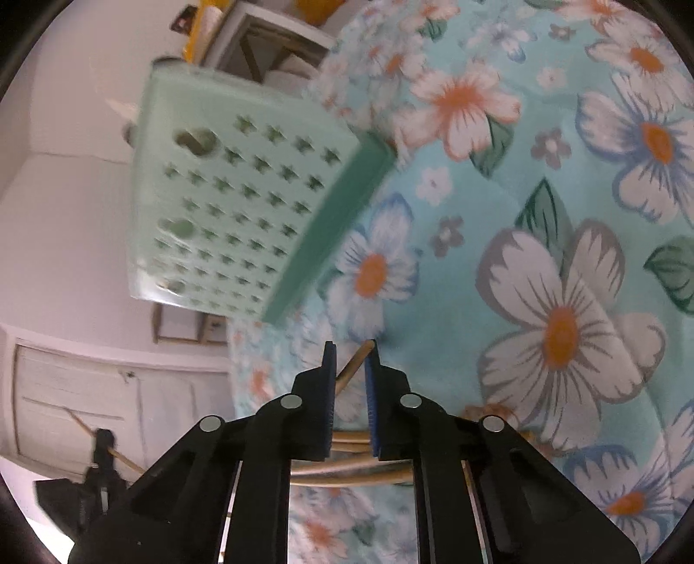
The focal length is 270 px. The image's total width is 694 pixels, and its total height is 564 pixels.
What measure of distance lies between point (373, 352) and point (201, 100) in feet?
0.46

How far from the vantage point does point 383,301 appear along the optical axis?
0.12 metres

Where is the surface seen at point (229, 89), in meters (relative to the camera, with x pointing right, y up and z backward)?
(-0.057, 0.089, -0.086)

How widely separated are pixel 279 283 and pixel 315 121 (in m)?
0.12

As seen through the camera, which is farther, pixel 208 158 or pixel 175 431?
pixel 175 431

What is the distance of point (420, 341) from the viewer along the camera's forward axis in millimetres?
103

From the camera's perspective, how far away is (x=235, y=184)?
12.6cm

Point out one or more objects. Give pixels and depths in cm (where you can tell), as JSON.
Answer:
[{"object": "basket", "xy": [234, 195], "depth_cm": 13.1}, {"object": "white door", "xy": [108, 403]}]

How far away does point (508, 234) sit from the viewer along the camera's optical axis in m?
0.08

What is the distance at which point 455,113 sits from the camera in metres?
0.10

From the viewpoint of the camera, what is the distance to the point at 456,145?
0.10 metres

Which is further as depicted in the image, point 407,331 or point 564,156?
point 407,331

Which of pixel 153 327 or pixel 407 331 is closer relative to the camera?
pixel 407 331

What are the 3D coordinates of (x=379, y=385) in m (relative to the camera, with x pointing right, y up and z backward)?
(0.009, -0.034, -0.087)

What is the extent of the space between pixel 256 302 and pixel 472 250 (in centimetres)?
17.0

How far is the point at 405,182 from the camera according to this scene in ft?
0.38

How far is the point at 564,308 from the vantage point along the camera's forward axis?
6.1cm

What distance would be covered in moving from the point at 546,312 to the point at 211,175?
0.16 metres
